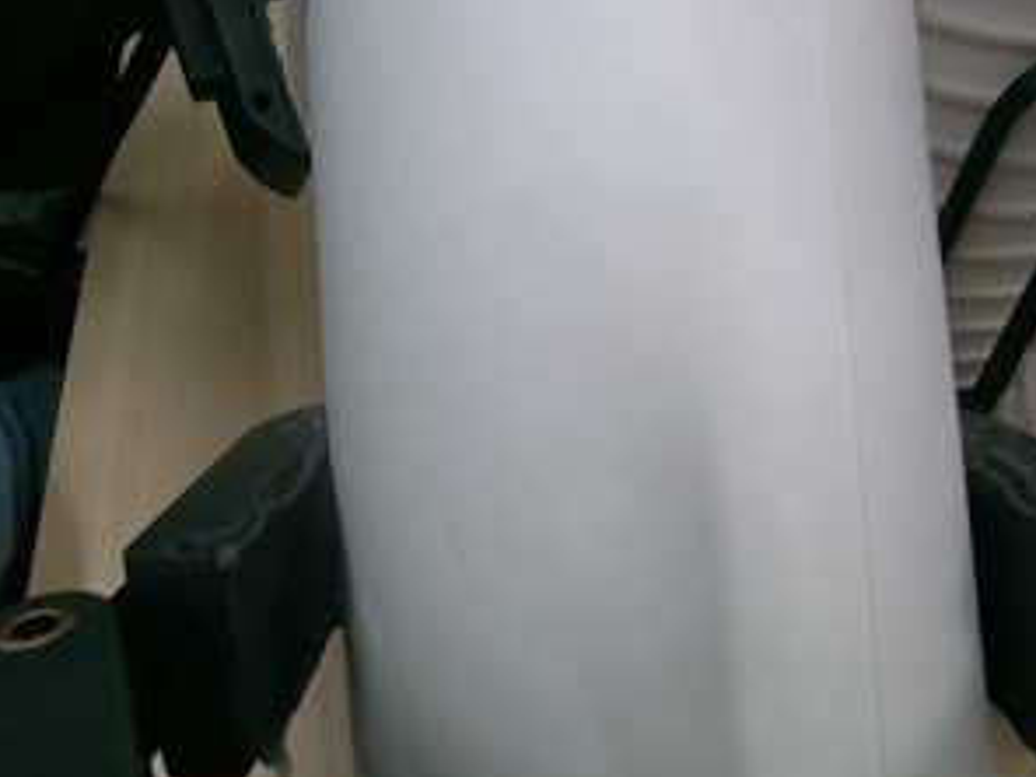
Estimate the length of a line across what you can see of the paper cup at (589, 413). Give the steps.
True span ≈ 6.2 cm
Opposite edges: (329, 432), (953, 387)
Apparent span = sqrt((953 - 329)^2 + (432 - 387)^2) = 626 px
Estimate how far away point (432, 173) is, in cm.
6.7
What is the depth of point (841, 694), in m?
0.06
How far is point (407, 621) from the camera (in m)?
0.07
